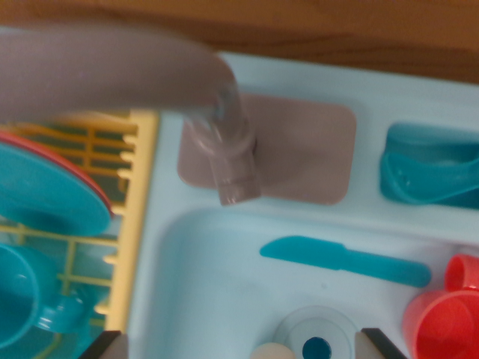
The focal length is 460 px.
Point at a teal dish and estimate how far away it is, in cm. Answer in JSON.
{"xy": [430, 169], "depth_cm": 24.7}
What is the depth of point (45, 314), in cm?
25.0
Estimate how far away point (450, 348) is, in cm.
28.6
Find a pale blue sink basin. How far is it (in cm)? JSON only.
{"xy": [202, 292], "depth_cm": 29.6}
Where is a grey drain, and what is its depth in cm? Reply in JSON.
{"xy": [314, 336], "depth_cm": 29.4}
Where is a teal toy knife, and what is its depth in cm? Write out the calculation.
Location: (343, 262)
Edges: (267, 243), (430, 275)
Span in the image = √((430 - 267)² + (275 - 243)²) = 166 px
Physical span ≈ 10.3 cm
Distance = focal length · physical span / span in the image = 460 · 10.3 / 166 = 28.5 cm
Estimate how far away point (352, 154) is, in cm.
22.0
